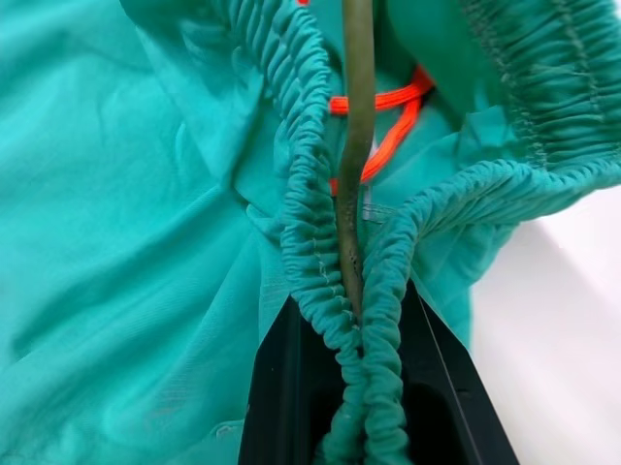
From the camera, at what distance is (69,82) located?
13.3cm

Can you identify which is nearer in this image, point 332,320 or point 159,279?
point 332,320

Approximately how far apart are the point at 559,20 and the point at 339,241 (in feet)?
0.177

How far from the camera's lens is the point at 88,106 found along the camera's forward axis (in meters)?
0.130

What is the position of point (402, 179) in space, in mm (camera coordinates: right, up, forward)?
(24, 14, 97)

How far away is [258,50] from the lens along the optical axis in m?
0.081

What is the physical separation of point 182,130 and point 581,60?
10.5cm

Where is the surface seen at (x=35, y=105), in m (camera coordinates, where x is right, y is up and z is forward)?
(-0.095, 0.045, 0.133)

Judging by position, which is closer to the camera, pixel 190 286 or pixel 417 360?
pixel 417 360

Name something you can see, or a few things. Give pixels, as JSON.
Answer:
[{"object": "orange drawstring", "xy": [389, 103]}]

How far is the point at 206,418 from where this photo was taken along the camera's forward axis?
0.337 ft

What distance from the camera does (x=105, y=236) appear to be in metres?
0.122

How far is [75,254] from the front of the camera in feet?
0.398

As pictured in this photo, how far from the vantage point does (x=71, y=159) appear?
0.129 metres

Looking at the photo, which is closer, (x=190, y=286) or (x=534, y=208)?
(x=534, y=208)

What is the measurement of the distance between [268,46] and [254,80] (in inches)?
0.95

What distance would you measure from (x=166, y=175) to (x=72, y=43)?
6.1 centimetres

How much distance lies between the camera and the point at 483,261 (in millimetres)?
95
